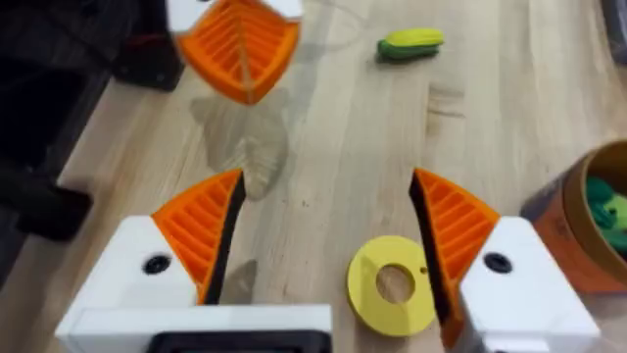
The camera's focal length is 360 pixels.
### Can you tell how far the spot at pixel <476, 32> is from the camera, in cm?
49.5 centimetres

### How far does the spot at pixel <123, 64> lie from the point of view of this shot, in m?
0.407 metres

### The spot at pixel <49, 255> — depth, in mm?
321 millimetres

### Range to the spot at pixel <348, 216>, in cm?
36.4 centimetres

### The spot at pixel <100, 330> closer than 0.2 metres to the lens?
yes

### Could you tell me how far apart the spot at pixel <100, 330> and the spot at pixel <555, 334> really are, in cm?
12.1 centimetres

